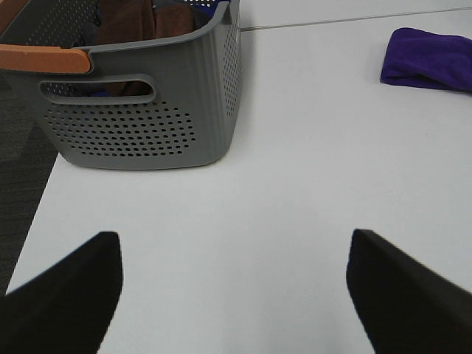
Lateral shift needed to align the end effector with the basket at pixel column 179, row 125? [centimetres] Format: JSON Count right as positive.
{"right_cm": -5.8}
Along the approach direction, how far must the gripper still advance to reach the basket? [centimetres] Format: JSON
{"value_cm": 29.6}
